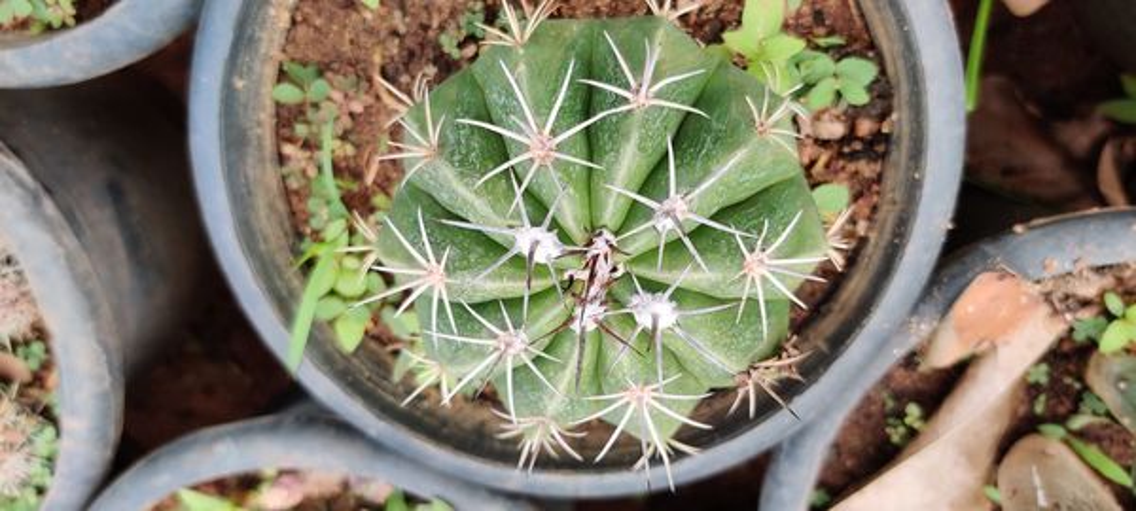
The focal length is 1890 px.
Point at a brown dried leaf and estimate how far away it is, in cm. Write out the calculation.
Location: (983, 318)
Edge pixels: (923, 362), (1032, 284)
Apparent size = sqrt((1032 - 923)^2 + (362 - 284)^2) = 134 px
Physical size ≈ 3.3 cm
Depth = focal length * physical size / apparent size = 1890 * 3.3 / 134 = 46.5 cm
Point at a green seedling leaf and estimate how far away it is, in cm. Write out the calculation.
Location: (309, 305)
Edge pixels: (288, 368), (330, 252)
Apparent size = sqrt((330 - 288)^2 + (368 - 252)^2) = 123 px
Physical size ≈ 3.0 cm
Depth = focal length * physical size / apparent size = 1890 * 3.0 / 123 = 46.1 cm
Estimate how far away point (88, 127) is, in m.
0.523
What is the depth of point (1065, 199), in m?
0.532
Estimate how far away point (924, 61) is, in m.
0.441
